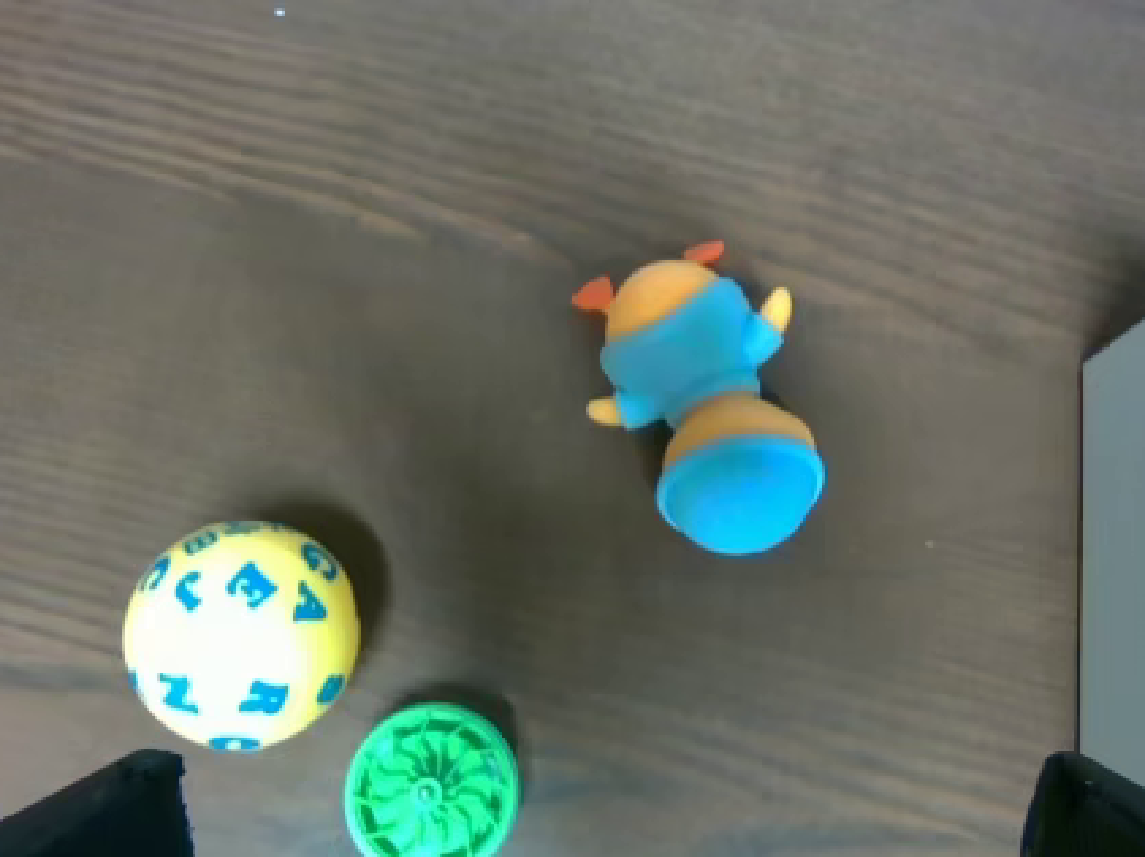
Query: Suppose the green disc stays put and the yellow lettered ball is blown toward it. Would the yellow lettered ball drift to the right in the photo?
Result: Yes.
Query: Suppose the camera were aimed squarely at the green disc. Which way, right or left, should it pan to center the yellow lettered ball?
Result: Left.
